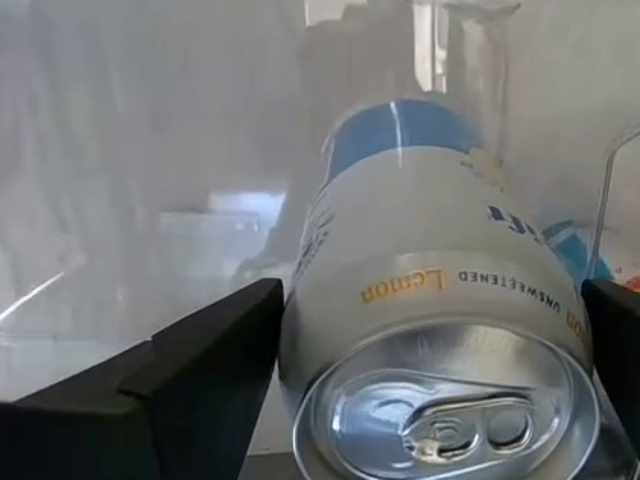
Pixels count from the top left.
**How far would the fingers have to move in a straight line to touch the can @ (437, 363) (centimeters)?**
Around 2.4 centimeters.

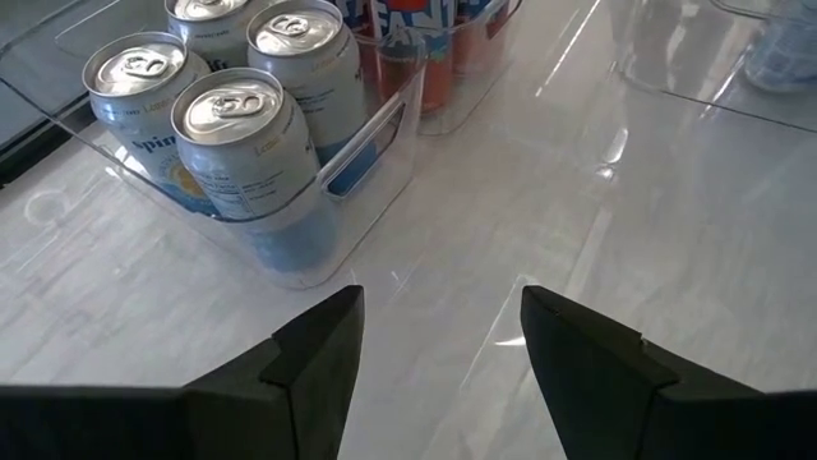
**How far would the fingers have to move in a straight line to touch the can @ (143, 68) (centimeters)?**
Around 22.3 centimeters.

